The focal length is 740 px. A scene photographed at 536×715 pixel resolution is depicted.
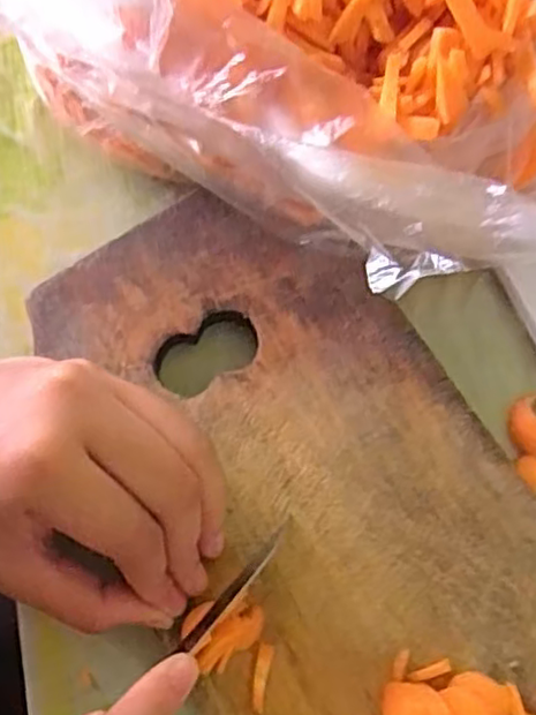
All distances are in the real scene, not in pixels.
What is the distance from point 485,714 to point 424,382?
11.2 centimetres

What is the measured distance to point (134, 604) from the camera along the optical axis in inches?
9.43

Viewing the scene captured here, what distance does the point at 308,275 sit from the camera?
28.6 cm

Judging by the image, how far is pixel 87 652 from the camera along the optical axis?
10.62 inches

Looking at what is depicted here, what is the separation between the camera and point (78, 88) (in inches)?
10.54

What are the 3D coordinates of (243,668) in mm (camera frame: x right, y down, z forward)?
(-9, 104, 253)

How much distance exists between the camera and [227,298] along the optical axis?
0.281 m

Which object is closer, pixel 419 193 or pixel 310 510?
pixel 419 193

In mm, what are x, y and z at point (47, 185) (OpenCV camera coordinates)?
(-92, -72, 302)

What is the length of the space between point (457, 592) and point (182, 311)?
14.0 centimetres

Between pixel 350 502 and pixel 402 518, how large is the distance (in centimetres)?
1.9

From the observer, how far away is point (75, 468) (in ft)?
0.672

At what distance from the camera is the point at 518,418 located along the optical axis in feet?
0.958

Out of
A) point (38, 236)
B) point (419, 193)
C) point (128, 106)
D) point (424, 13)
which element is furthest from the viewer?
point (38, 236)

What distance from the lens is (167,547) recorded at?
0.233 meters

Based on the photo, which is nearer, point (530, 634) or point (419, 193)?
point (419, 193)

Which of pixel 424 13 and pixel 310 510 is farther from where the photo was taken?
pixel 310 510

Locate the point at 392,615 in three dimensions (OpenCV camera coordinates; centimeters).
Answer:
(4.2, 8.9, 26.3)

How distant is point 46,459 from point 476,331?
180 millimetres

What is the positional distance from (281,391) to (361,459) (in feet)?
0.124

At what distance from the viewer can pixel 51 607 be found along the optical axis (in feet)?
0.769

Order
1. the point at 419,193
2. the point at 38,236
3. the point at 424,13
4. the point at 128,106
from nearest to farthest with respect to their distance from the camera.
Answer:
the point at 419,193, the point at 424,13, the point at 128,106, the point at 38,236

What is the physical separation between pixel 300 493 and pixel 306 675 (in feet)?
0.199
